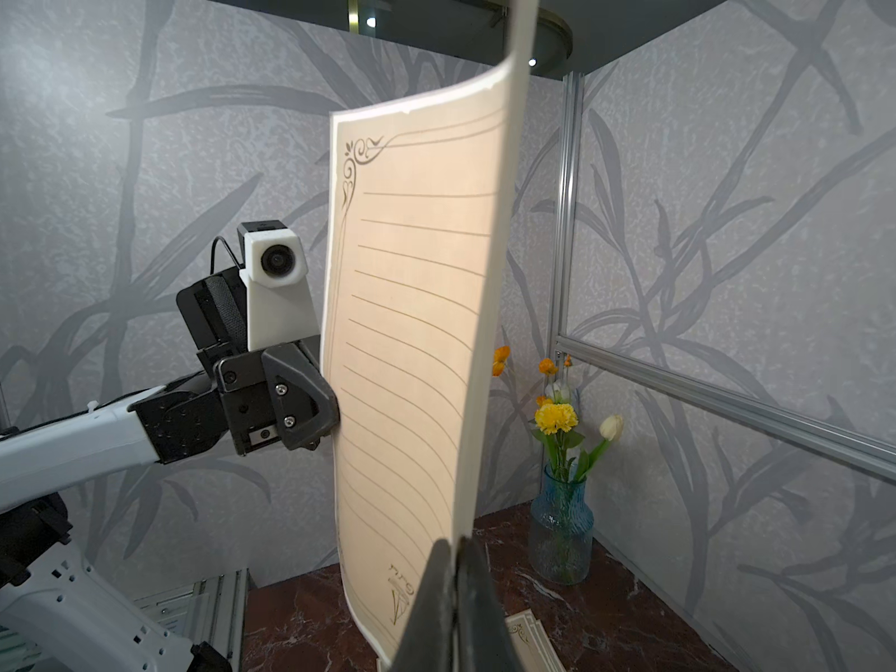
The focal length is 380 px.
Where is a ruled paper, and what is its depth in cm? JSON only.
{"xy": [426, 152], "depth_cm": 13.0}
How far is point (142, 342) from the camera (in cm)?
61.6
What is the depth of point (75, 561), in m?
0.392
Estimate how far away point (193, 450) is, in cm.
32.3
